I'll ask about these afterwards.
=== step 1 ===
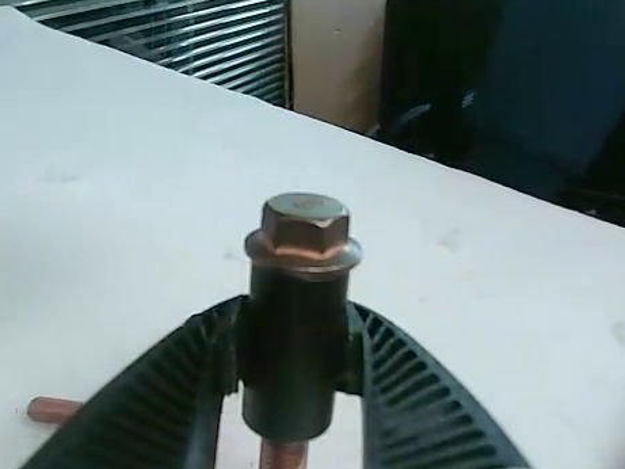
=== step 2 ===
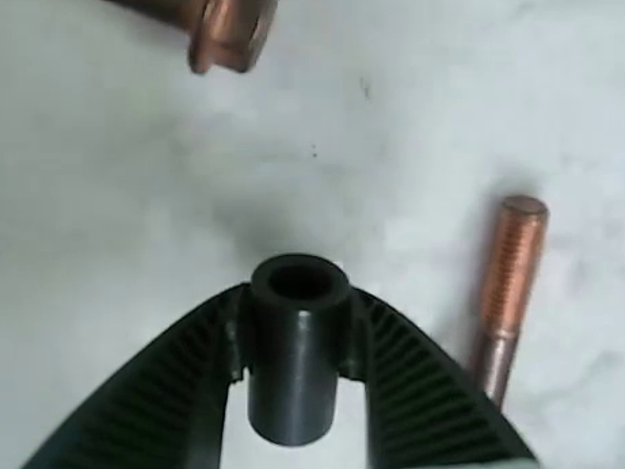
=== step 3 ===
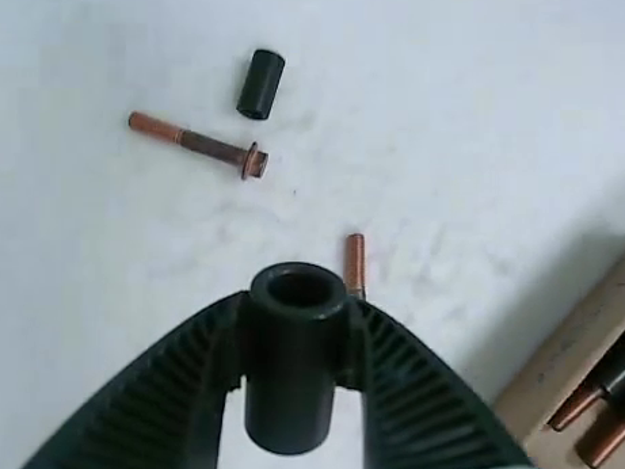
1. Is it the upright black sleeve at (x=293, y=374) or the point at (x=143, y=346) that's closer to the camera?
the upright black sleeve at (x=293, y=374)
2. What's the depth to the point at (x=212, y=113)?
33.0 cm
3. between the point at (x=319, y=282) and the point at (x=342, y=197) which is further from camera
the point at (x=342, y=197)
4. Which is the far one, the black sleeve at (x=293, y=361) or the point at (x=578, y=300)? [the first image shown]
the point at (x=578, y=300)
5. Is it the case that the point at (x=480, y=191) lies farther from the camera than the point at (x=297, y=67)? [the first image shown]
no
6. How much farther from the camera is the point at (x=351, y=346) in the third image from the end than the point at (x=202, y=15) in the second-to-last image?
2.8 cm
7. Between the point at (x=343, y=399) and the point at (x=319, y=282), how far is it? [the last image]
19.7 cm
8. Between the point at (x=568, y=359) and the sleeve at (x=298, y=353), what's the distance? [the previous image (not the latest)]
6.8 cm
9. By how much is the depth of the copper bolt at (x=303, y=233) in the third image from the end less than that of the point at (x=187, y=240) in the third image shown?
20.4 cm
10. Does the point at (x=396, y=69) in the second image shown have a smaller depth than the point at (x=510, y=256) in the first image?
yes
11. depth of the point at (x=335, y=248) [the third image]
32.6 cm
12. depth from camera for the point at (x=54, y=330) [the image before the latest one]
15.1 cm
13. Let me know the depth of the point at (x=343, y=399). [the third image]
31.3 cm
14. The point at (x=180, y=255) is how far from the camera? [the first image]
37.5 cm
